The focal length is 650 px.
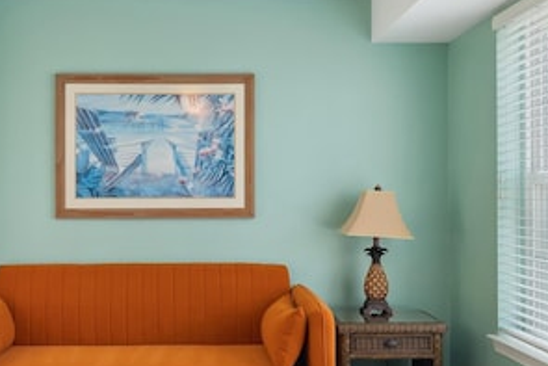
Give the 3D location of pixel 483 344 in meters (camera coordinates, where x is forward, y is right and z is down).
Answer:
(3.48, 1.09, 0.85)

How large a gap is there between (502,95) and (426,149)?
69cm

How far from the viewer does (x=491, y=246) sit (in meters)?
3.42

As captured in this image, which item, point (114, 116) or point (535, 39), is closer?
point (535, 39)

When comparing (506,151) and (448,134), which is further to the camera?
(448,134)

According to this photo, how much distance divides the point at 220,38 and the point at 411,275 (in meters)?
1.80

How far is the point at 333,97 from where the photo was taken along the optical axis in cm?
387

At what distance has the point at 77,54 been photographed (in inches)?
146

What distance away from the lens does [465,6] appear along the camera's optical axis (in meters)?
3.23

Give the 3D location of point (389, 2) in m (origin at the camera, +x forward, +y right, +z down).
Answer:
(3.51, 0.60, -0.95)

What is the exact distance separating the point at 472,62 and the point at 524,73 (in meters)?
0.54

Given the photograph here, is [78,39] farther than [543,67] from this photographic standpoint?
Yes

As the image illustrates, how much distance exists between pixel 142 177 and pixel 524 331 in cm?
214

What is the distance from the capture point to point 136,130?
12.1 ft

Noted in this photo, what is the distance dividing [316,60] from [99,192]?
58.3 inches

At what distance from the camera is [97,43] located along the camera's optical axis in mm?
3714

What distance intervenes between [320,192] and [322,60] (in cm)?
77

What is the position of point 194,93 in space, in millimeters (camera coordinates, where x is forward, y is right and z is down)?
(3742, -469, -514)

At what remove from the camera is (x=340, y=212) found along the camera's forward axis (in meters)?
3.87

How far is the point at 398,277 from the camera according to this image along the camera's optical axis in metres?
3.90

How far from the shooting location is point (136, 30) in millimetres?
3733
